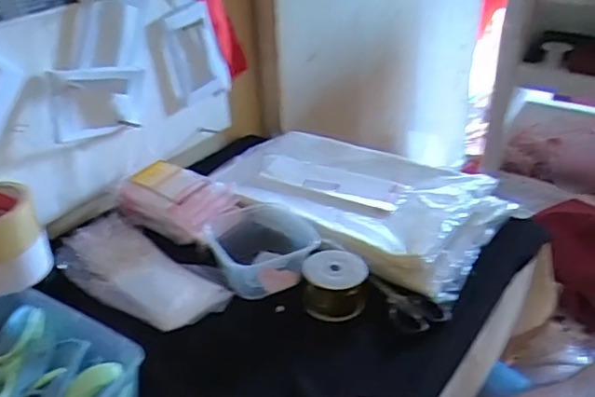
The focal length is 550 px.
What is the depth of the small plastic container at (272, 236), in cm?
68.5
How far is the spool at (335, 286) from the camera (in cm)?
63.0
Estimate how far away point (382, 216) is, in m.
0.78
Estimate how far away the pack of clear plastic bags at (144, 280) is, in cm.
69.1
